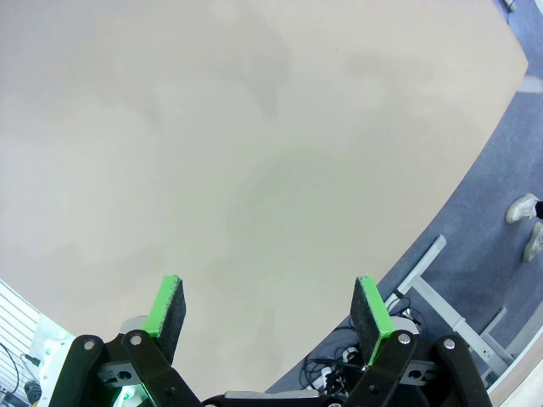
### What is the true 3D distance from the surface at (x=170, y=225) to the surface at (x=225, y=326)?
~12.1 centimetres

### What is the true 3D distance from the surface at (x=110, y=307) to the surface at (x=43, y=209)?
~12.1 centimetres

### What is the true 3D distance from the surface at (x=89, y=257) to the surface at (x=112, y=64)?
~17.9 centimetres

### Which has the larger distance to the camera, the surface at (x=170, y=225) or the surface at (x=225, y=326)?
the surface at (x=225, y=326)

